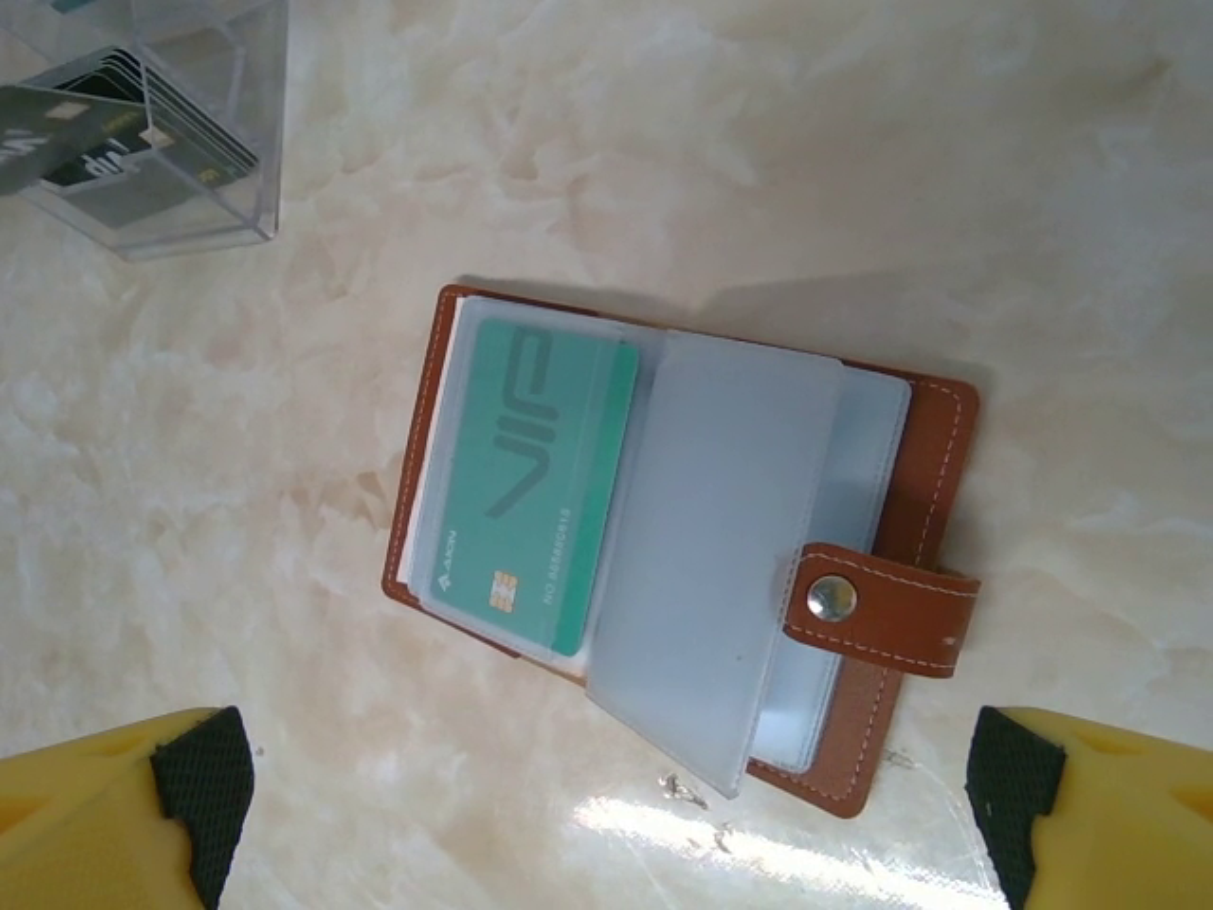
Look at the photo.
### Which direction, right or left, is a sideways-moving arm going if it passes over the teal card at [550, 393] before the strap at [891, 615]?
right

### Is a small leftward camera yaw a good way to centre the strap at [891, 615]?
no

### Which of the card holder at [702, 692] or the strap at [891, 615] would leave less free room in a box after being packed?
the card holder

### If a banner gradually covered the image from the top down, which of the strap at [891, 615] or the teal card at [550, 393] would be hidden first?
the teal card

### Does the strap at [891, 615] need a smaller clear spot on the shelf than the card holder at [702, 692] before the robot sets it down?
yes

